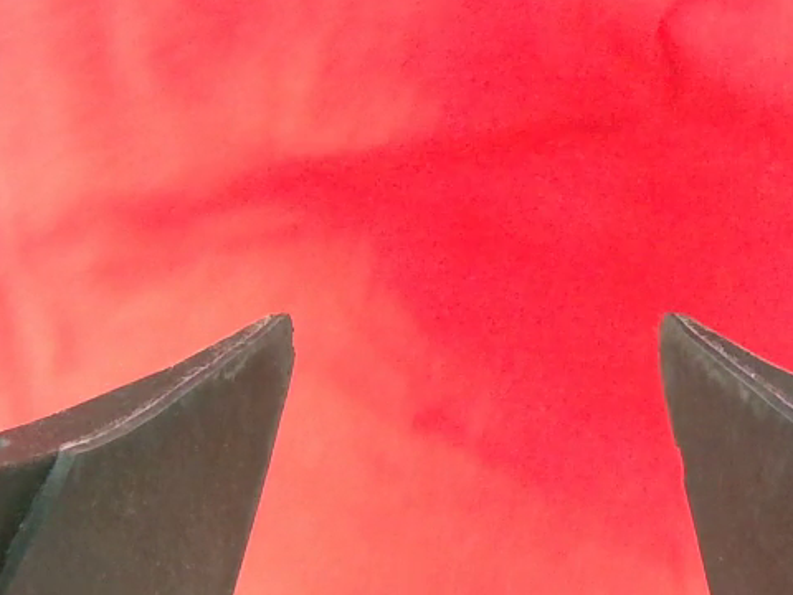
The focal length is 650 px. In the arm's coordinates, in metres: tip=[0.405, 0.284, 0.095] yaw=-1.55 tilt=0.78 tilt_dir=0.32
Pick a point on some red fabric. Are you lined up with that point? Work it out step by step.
Red fabric: pixel (476, 108)
Spot straight below the gripper: (539, 273)
Gap right in the image ≈ -0.021 m
Gap up in the image ≈ 0.055 m
Image right, in the arm's axes = (cos(yaw), sin(yaw)) = (cos(-1.55), sin(-1.55)) = (0.021, -1.000)
Image up, in the arm's axes = (-sin(yaw), cos(yaw)) = (1.000, 0.021)
Move = gap right × image right + gap up × image up = -0.021 × (0.021, -1.000) + 0.055 × (1.000, 0.021) = (0.055, 0.022) m
New position = tip + move = (0.405, 0.284) + (0.055, 0.022) = (0.460, 0.306) m
Distance to move = √(0.055² + 0.022²) = 0.059 m
Lined up (within 0.02 m)? 0.059 ≥ 0.02, so no
